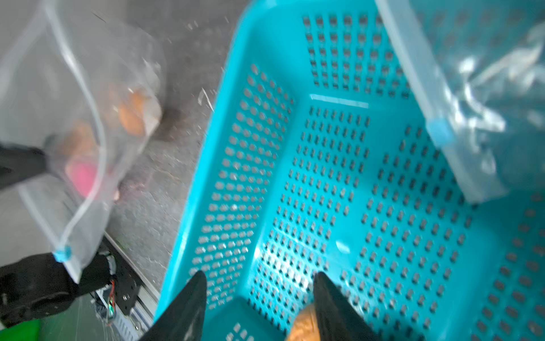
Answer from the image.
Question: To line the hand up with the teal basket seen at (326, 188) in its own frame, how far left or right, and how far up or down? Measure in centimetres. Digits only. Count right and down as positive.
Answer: 7.1, 2.6

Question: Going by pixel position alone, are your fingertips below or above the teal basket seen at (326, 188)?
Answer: below

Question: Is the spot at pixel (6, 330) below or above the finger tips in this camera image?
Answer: below

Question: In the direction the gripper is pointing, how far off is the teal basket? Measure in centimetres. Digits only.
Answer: 12.3

